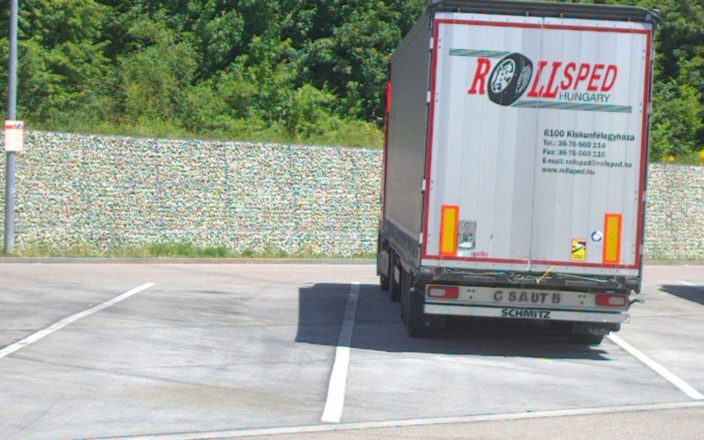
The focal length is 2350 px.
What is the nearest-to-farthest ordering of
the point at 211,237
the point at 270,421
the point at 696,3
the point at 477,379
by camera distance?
the point at 270,421, the point at 477,379, the point at 211,237, the point at 696,3

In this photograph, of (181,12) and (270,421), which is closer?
(270,421)

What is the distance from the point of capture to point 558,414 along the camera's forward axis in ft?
67.0

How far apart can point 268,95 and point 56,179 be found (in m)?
8.44

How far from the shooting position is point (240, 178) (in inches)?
2091

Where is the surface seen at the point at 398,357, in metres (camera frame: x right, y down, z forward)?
(0.51, 1.50, 25.76)

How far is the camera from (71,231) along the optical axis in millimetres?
49491

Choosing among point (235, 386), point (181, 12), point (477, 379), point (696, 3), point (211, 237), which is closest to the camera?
point (235, 386)

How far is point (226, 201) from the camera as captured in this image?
2075 inches

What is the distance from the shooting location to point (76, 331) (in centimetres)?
2778

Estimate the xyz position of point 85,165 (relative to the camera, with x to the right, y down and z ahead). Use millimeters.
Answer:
(-5670, -1161, 50231)

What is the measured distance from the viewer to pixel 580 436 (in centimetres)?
1799

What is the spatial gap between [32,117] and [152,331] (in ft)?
67.3

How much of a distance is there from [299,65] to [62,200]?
1034cm

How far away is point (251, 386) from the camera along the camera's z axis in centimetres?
2180

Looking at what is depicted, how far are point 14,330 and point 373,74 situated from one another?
3290 cm

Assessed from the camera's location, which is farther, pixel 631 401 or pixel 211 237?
pixel 211 237

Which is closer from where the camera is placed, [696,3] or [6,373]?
[6,373]

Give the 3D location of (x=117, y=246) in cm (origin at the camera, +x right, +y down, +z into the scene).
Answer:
(-500, 57, 5022)

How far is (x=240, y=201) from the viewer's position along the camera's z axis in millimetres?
53005

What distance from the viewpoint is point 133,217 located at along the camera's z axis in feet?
167

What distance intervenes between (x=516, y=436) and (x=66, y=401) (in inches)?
162

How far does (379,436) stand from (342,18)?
141 feet
